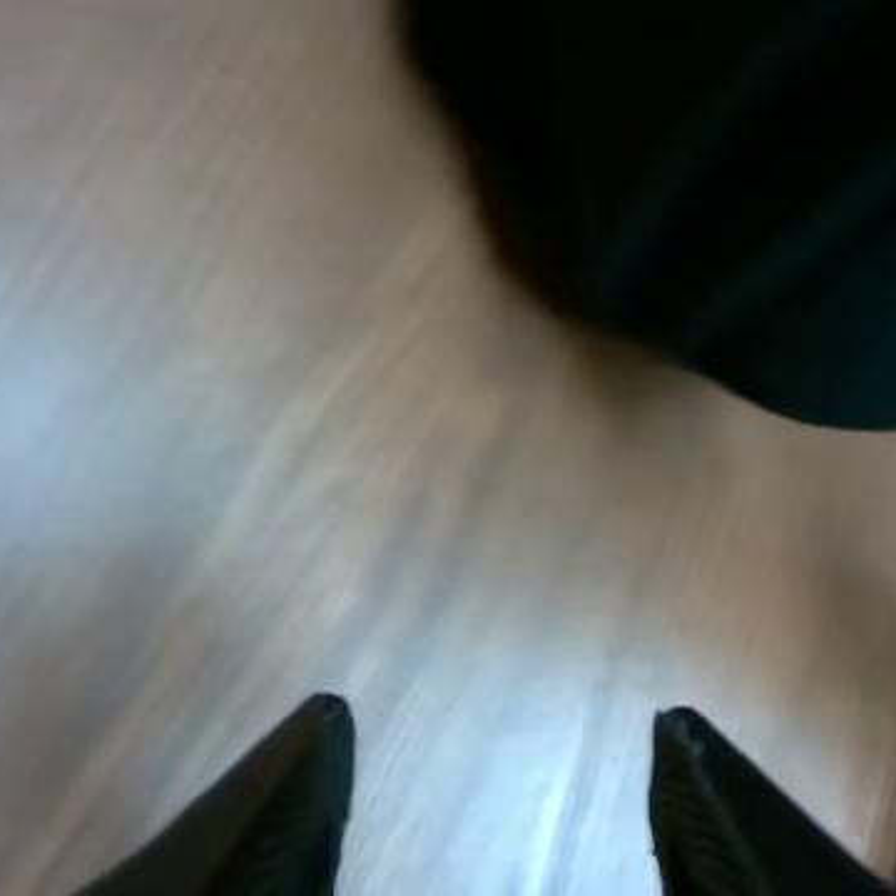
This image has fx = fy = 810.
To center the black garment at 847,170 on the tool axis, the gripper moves 132 mm to the right and 32 mm up.
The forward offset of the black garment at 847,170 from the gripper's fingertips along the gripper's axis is 256 mm.
